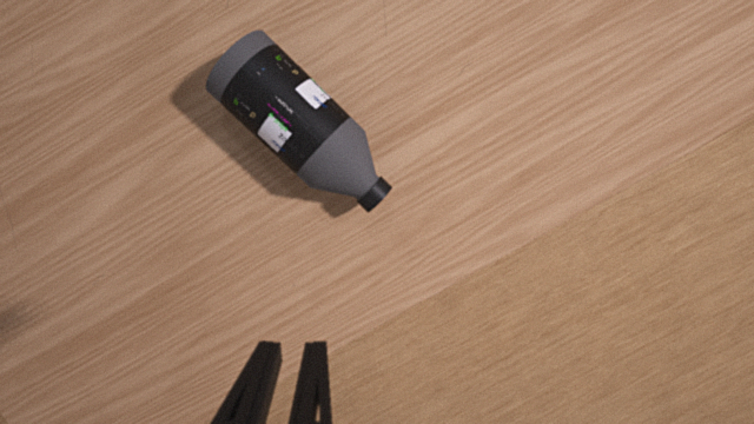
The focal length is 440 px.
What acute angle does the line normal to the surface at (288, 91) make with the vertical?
About 23 deg

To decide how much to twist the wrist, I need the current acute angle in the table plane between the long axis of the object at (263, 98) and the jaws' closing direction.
About 44 deg

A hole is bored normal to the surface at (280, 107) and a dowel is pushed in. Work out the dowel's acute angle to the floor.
About 90 deg

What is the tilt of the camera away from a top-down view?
About 9 deg

